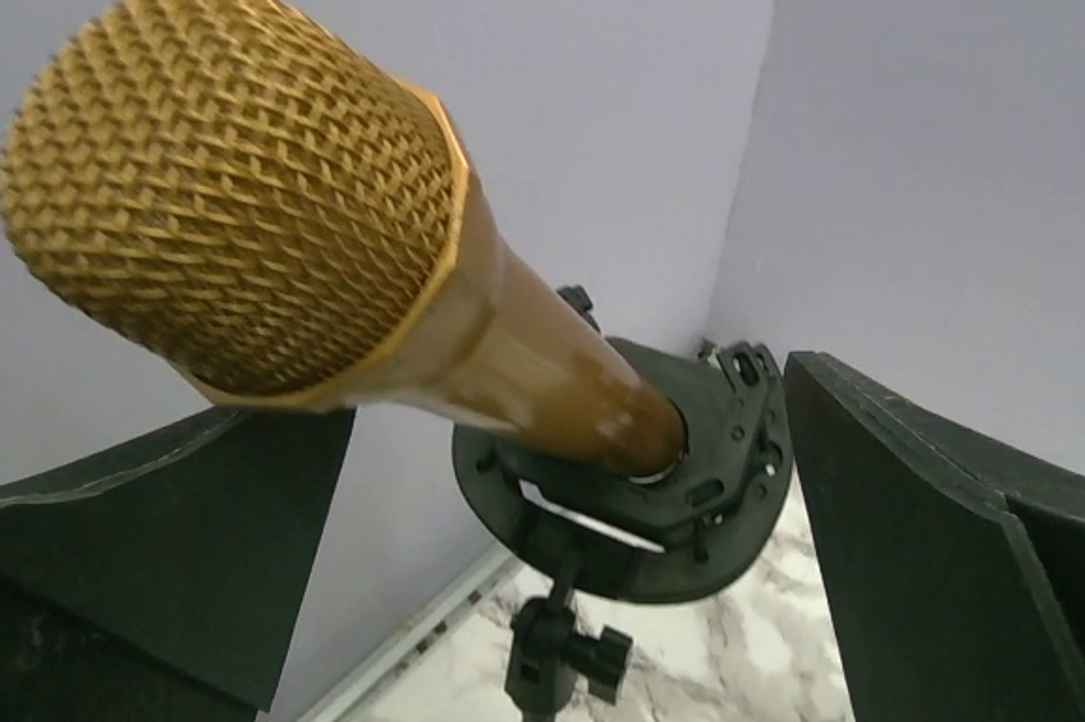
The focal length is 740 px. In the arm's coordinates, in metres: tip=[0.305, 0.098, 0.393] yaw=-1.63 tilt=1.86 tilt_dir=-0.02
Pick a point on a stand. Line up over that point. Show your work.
Stand: at (553, 657)
Spot straight below the gripper: (573, 385)
Error right in the image ≈ 0.005 m (measured in the arm's xy plane; from this camera angle, the point appears left of the landing spot)
Error up in the image ≈ -0.001 m
Image right, in the arm's axes = (cos(yaw), sin(yaw)) = (cos(-1.63), sin(-1.63)) = (-0.059, -0.998)
Image up, in the arm's axes = (-sin(yaw), cos(yaw)) = (0.998, -0.059)
Move = error right × image right + error up × image up = 0.005 × (-0.059, -0.998) + (-0.001) × (0.998, -0.059) = (-0.001, -0.005) m
Target = tip + move = (0.305, 0.098) + (-0.001, -0.005) = (0.304, 0.093) m
Distance to move = √((-0.001)² + (-0.005)²) = 0.005 m
Lined up before moving (within 0.02 m)? 0.005 < 0.02, so yes
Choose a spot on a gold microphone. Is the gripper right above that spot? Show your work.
Gold microphone: at (283, 196)
Spot straight below the gripper: (573, 385)
Error right in the image ≈ -0.032 m
Error up in the image ≈ -0.050 m (measured in the arm's xy plane; from this camera angle, the point appears above the landing spot)
Image right, in the arm's axes = (cos(yaw), sin(yaw)) = (cos(-1.63), sin(-1.63)) = (-0.059, -0.998)
Image up, in the arm's axes = (-sin(yaw), cos(yaw)) = (0.998, -0.059)
Move = error right × image right + error up × image up = -0.032 × (-0.059, -0.998) + (-0.050) × (0.998, -0.059) = (-0.048, 0.035) m
Target = tip + move = (0.305, 0.098) + (-0.048, 0.035) = (0.257, 0.133) m
Distance to move = √((-0.048)² + 0.035²) = 0.059 m
Lined up (within 0.02 m)? 0.059 ≥ 0.02, so no
